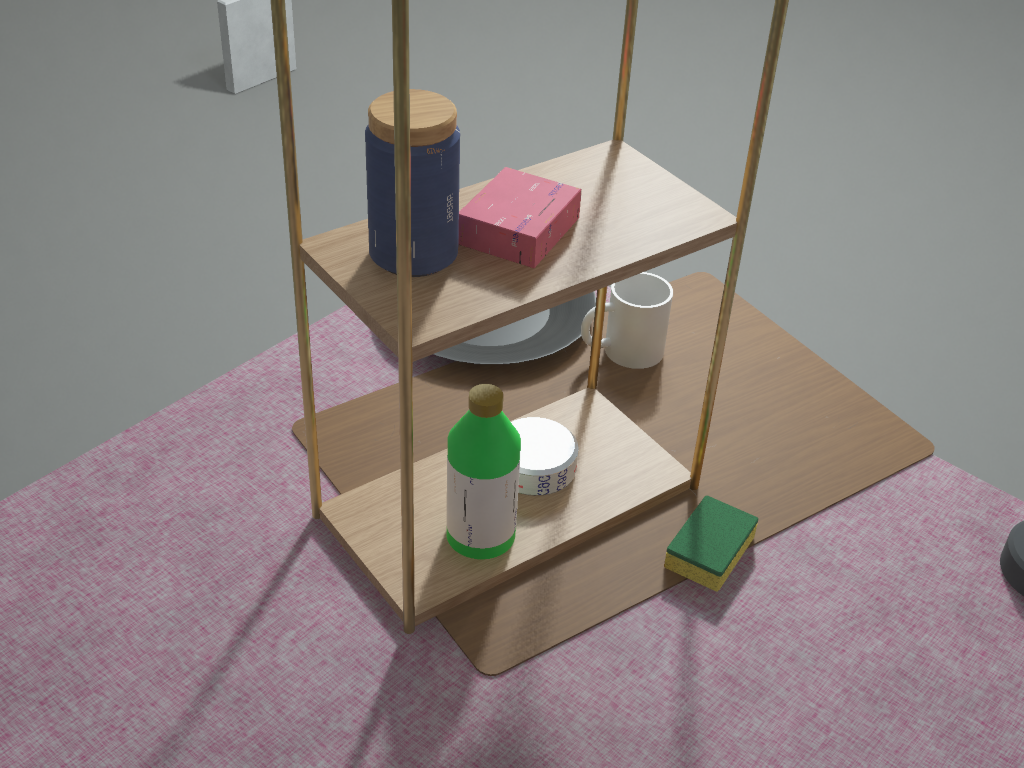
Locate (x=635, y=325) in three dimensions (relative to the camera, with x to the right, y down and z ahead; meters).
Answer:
(0.135, -0.064, 1.403)

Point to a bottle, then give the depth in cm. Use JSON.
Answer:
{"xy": [483, 477], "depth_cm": 112.3}

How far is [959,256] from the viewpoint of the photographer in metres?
2.847

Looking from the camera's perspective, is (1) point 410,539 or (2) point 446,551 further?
(2) point 446,551

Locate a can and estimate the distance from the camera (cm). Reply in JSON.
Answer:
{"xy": [545, 456], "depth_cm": 125.0}

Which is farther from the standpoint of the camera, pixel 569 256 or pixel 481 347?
pixel 481 347

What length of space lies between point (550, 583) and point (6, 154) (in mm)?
2315

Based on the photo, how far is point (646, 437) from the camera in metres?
1.330

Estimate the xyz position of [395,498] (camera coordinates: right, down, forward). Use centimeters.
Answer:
(-11.3, 11.1, 124.6)

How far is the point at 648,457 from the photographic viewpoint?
1307 mm

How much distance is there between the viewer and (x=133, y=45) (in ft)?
11.445

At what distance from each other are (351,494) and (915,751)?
560mm

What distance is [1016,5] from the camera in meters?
3.959

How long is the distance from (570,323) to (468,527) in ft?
1.268

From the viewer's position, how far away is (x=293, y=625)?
44.92 inches

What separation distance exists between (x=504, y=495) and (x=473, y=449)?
0.060 m

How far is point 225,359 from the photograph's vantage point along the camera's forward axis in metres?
2.459

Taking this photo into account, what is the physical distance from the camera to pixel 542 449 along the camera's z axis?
125.7 cm

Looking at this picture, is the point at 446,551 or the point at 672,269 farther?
the point at 672,269
